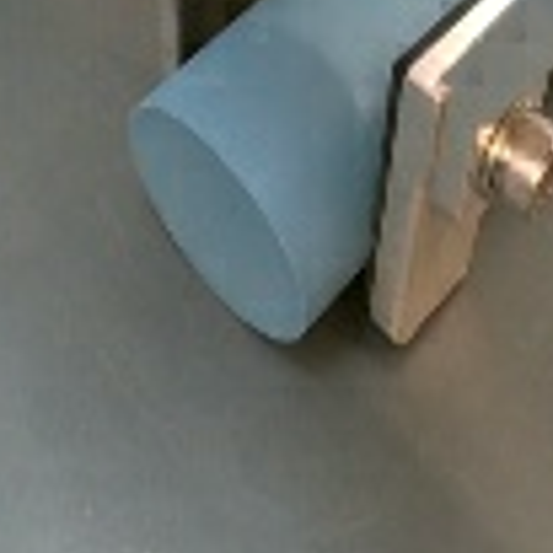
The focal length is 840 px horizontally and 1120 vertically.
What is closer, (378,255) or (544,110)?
(378,255)

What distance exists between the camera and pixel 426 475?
5.12 inches

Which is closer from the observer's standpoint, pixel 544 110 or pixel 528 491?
pixel 528 491

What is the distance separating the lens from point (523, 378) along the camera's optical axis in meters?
0.138

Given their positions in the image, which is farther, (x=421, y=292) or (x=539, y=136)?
(x=421, y=292)

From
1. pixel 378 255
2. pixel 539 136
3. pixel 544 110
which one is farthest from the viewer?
pixel 544 110

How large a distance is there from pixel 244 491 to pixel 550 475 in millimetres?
47

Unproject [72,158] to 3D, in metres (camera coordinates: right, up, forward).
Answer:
(-0.039, 0.017, 0.162)

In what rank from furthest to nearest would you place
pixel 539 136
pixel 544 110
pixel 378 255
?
pixel 544 110 → pixel 378 255 → pixel 539 136

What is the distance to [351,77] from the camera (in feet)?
0.418

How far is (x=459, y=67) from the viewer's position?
0.104m

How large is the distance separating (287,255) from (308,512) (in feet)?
0.100

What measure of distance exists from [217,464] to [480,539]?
4.1 cm

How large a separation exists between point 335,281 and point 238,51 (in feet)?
0.099

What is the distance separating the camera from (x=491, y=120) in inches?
4.28

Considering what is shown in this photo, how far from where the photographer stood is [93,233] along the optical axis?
0.504ft

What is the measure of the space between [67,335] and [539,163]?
0.264 ft

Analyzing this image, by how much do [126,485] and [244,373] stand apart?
2.4 cm

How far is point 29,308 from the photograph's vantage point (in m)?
0.146

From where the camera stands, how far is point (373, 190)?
127 mm

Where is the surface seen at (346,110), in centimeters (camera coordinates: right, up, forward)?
(1.0, 1.8, 12.6)

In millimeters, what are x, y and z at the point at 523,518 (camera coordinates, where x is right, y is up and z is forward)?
(37, -27, 126)

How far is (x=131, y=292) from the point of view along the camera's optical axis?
0.147 meters
